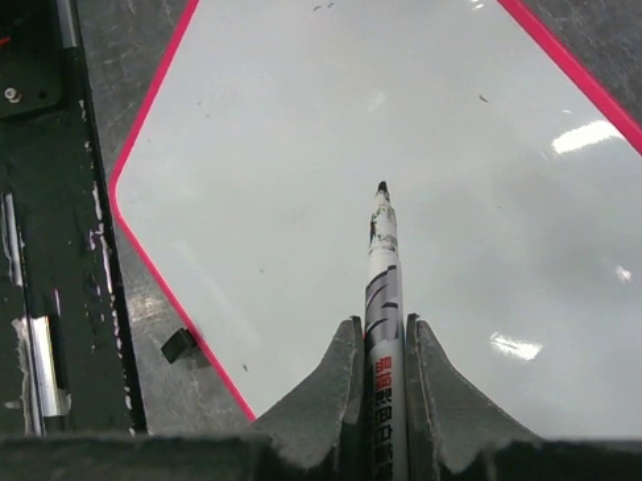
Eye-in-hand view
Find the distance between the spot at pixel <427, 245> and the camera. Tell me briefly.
From the viewpoint of this photo, the spot at pixel <427, 245> is 0.254 metres away.
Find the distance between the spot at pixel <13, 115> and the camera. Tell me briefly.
From the viewpoint of this photo, the spot at pixel <13, 115> is 0.465 metres away.
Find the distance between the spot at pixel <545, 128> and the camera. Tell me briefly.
From the viewpoint of this photo, the spot at pixel <545, 128> is 0.210 metres away.
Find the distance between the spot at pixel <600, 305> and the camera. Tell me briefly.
From the viewpoint of this photo, the spot at pixel <600, 305> is 0.207 metres away.
